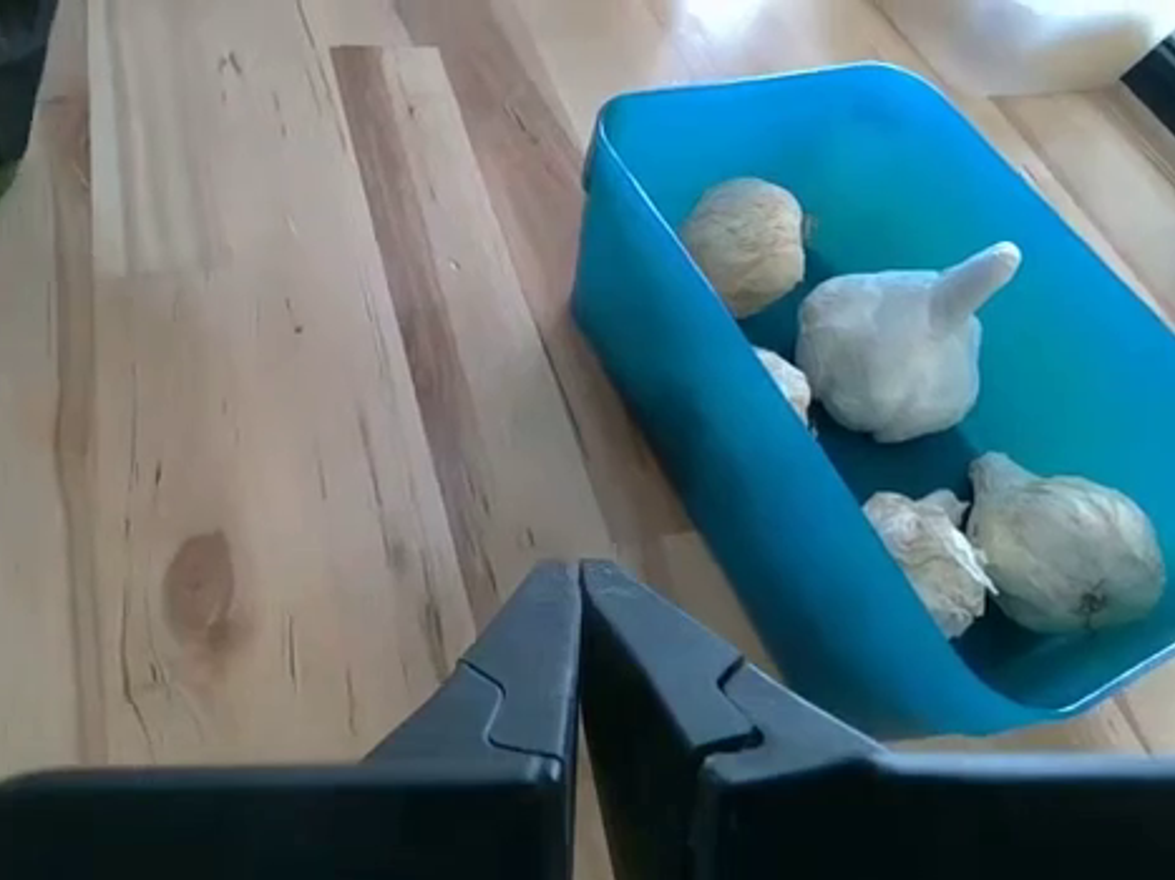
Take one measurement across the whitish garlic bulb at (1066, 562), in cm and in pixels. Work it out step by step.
Physical size: about 4.0 cm
Edge pixels: (1066, 478), (1066, 632)
Apparent size = 632 - 478 = 154 px
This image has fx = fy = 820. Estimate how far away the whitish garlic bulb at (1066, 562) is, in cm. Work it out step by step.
Depth = focal length * physical size / apparent size = 820 * 4.0 / 154 = 21.3 cm
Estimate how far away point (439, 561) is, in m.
0.217
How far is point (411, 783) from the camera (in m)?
0.034
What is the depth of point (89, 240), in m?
0.251
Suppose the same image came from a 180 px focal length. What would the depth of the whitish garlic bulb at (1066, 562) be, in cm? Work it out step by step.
Depth = focal length * physical size / apparent size = 180 * 4.0 / 154 = 4.7 cm
